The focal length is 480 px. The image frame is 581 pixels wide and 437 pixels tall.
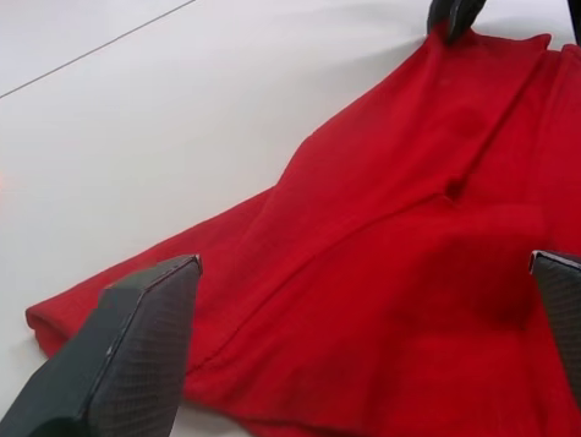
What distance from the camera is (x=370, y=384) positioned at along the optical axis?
0.501ft

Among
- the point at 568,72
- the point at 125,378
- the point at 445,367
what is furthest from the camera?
the point at 568,72

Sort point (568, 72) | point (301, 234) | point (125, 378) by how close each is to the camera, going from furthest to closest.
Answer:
point (568, 72) > point (301, 234) > point (125, 378)

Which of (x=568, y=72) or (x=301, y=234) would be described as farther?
(x=568, y=72)

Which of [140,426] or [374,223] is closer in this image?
[140,426]

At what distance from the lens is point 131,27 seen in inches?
18.12

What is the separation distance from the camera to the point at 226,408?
151 mm

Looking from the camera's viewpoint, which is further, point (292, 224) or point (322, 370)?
point (292, 224)

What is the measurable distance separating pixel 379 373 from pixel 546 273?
0.076 metres

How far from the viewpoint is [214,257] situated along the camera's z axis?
7.96 inches

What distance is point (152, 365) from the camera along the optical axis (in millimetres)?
73

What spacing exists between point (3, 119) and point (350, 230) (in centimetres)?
24.4

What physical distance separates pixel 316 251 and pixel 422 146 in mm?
101

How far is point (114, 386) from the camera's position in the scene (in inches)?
2.40

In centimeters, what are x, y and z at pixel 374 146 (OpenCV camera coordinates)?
(4.7, -4.0, 26.6)

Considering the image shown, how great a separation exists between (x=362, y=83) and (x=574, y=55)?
16.5 cm

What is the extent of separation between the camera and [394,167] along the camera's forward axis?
247mm

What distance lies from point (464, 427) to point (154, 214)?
0.165 m

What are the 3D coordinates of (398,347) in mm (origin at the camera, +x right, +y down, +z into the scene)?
(36, 44, 161)

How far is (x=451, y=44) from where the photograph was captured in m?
0.394

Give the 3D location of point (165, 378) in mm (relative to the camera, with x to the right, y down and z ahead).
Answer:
(-20, 26, 79)

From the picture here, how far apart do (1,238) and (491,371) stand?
212 millimetres

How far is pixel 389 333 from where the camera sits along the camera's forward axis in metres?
0.163
